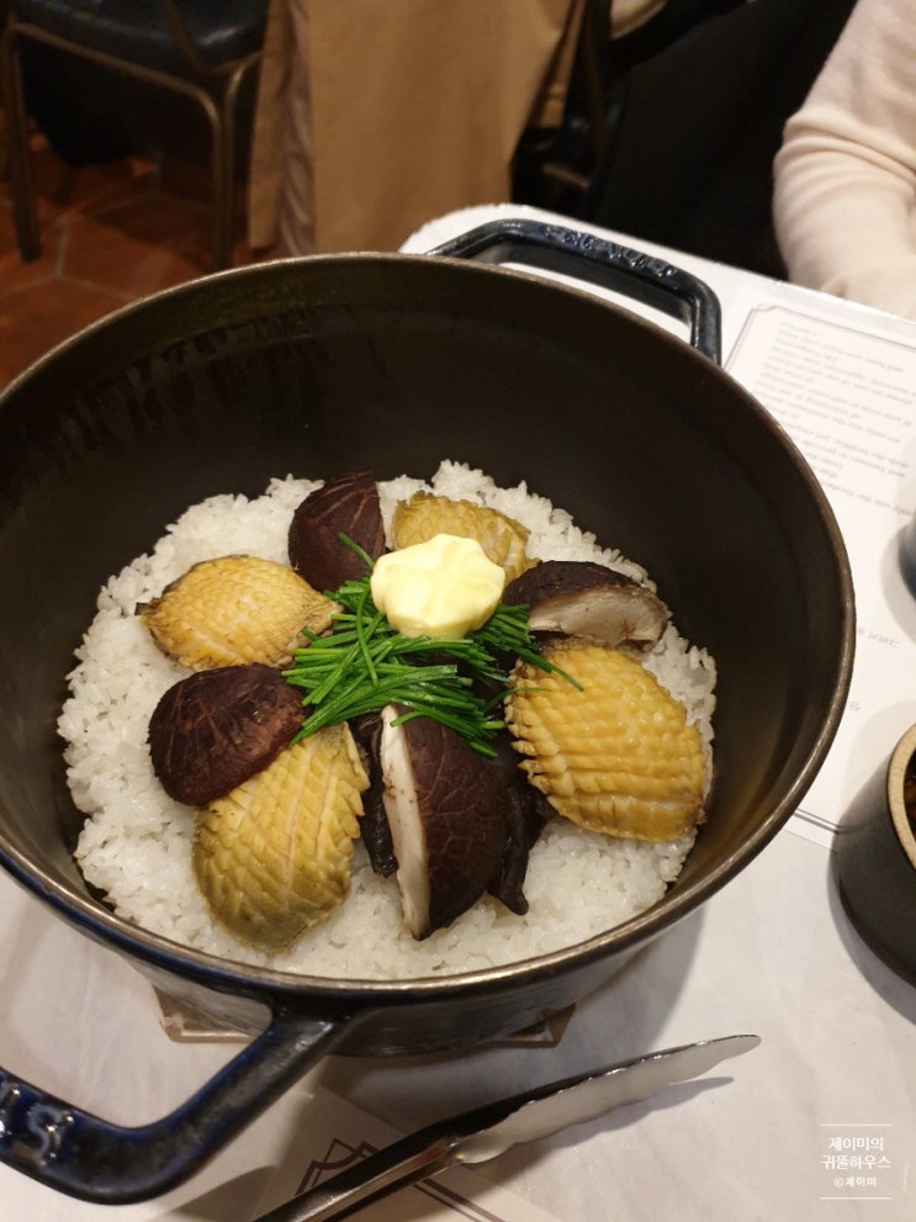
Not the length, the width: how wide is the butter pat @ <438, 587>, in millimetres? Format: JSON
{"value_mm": 40}
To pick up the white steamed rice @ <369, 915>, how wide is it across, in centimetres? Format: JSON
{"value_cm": 18.6}
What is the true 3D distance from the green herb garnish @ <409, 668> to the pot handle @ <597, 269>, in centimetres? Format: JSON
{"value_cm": 18.0}
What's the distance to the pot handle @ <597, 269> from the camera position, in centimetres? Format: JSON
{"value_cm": 42.8}
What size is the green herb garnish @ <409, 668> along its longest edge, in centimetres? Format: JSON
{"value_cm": 8.5}
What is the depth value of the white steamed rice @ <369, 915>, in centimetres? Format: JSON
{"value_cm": 32.8}
